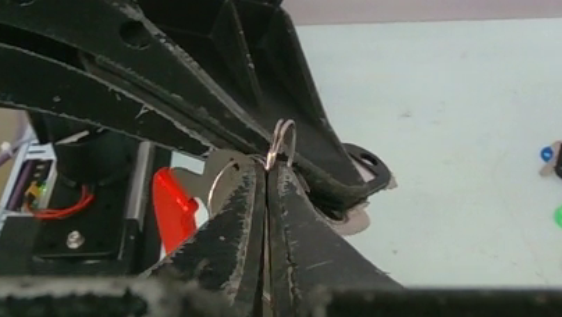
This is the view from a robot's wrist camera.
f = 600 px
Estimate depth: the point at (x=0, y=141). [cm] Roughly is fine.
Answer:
60 centimetres
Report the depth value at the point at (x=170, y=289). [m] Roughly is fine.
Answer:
0.04 metres
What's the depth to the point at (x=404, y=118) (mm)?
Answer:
621 millimetres
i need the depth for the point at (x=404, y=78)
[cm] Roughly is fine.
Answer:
66 centimetres
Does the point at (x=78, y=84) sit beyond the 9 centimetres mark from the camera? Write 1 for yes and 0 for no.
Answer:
1
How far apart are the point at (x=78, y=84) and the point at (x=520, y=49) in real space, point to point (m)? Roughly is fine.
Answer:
0.63 metres
